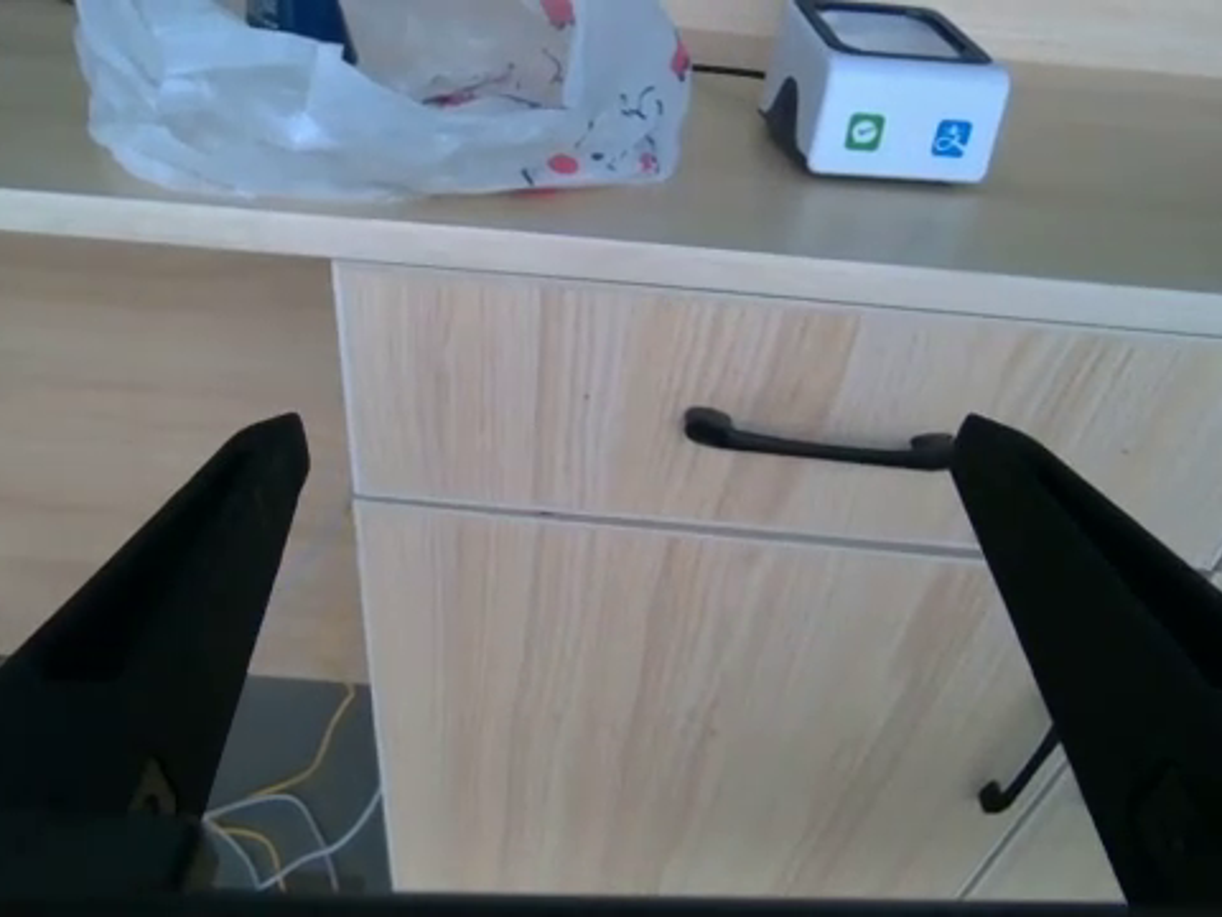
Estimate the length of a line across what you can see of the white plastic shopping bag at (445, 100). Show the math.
True size ≈ 28.7 cm
Edge pixels: (87, 100), (688, 100)
Apparent size = 688 − 87 = 601 px
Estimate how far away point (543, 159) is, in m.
0.353
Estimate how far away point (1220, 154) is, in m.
0.534
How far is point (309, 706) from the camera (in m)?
1.209
